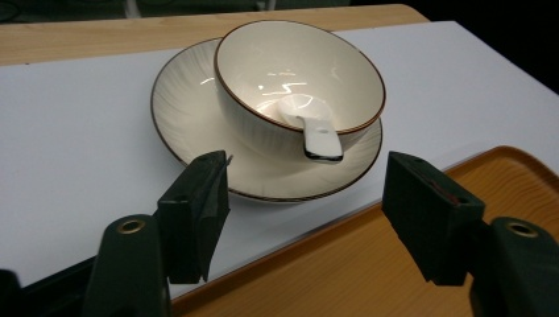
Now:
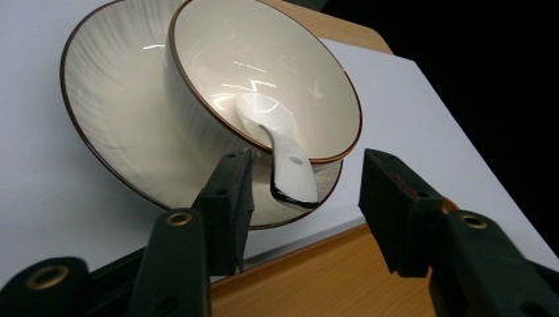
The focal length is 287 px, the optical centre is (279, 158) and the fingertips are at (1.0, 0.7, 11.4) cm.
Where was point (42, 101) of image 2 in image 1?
[144, 139]
